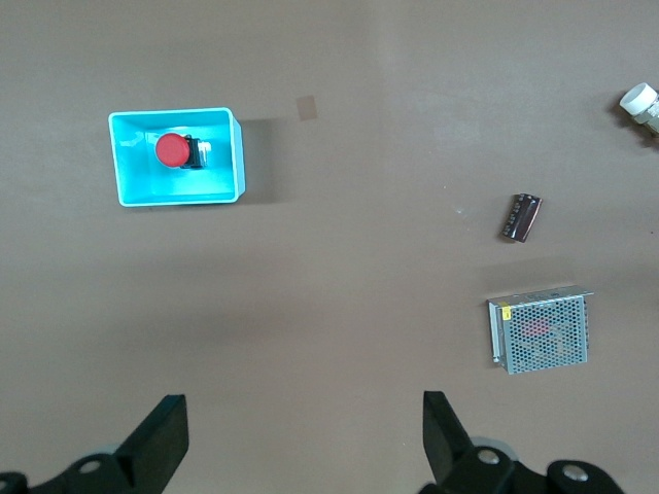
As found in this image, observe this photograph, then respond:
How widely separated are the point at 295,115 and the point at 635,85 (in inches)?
17.37

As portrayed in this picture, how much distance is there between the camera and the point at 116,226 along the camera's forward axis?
0.55m

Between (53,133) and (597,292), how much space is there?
2.561 feet

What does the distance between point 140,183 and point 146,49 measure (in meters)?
0.17

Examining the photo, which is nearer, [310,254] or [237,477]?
[310,254]

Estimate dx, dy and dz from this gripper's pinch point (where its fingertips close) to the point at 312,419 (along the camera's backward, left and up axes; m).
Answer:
(-0.437, 0.020, -0.192)

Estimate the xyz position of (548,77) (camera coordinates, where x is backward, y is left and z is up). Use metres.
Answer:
(-0.510, -0.278, 0.224)

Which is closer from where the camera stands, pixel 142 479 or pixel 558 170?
pixel 142 479

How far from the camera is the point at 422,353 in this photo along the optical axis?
580 millimetres

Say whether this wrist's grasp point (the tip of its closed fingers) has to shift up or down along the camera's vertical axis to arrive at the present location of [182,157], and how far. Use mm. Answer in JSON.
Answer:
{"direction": "up", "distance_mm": 169}

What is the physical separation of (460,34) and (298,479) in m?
0.68

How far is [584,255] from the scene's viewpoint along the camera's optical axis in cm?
55.1

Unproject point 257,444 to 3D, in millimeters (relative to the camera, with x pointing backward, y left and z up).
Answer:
(-610, 115, -296)

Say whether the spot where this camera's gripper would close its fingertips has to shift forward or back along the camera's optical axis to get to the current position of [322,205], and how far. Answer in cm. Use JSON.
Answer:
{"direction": "forward", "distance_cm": 37.9}

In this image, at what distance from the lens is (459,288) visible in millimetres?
562

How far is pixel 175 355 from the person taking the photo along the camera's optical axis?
1.916ft

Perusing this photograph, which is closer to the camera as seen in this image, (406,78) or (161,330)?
(406,78)

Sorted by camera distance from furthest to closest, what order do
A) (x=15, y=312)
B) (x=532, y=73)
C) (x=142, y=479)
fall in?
(x=15, y=312), (x=532, y=73), (x=142, y=479)

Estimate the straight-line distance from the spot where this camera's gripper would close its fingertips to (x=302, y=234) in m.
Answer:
0.40

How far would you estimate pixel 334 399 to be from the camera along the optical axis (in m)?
0.59

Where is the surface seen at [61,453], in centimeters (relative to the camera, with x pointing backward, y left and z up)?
(-61.5, 42.2, -31.4)

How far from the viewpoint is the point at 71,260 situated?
559 millimetres

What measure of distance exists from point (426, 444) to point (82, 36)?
2.014 ft

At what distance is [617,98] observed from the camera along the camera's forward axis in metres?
0.51

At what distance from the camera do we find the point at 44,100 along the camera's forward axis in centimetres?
52.1

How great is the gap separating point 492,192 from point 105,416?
65.6cm

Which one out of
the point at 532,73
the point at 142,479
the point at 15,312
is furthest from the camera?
the point at 15,312
